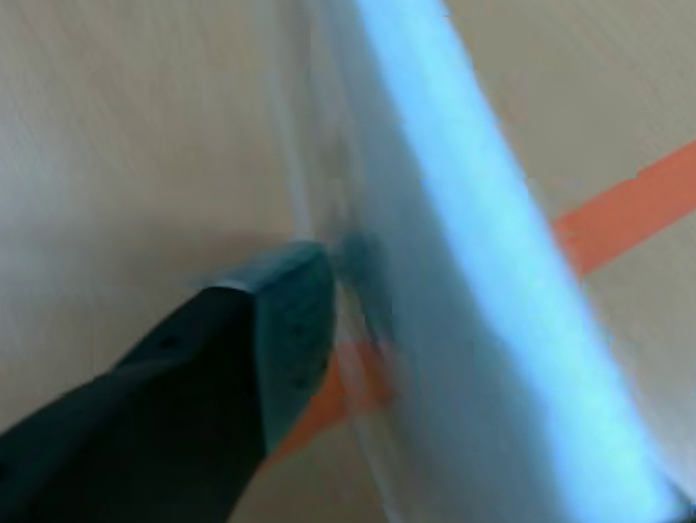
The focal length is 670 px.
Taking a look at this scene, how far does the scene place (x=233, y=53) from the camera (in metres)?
0.24

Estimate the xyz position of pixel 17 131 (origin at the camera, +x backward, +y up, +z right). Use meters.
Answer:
(-0.237, 0.044, -0.111)

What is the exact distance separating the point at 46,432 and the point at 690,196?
0.20m

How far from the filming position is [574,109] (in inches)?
8.79

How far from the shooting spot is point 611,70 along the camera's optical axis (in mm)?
229

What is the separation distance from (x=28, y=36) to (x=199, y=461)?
0.707 feet

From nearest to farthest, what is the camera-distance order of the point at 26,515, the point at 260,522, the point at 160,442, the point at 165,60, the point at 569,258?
the point at 26,515
the point at 160,442
the point at 260,522
the point at 569,258
the point at 165,60

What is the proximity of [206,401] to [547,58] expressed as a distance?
0.19 meters

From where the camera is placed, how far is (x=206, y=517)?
0.331ft

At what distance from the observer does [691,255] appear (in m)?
0.20

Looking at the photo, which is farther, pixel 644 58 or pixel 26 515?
pixel 644 58

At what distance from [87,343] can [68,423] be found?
0.13 meters

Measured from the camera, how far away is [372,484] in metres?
0.18

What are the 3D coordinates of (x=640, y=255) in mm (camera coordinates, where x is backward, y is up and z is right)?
(-198, 2, 91)

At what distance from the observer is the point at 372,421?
0.600 feet

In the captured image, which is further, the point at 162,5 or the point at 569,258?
the point at 162,5

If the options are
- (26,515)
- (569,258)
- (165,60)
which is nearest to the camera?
(26,515)

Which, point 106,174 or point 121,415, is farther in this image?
point 106,174

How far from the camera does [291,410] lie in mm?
128

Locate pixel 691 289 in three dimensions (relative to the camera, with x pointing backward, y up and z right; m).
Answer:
(-0.191, -0.009, 0.105)

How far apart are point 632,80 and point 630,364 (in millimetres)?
106

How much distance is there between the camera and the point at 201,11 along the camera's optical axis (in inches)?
10.05

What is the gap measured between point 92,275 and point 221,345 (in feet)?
0.41
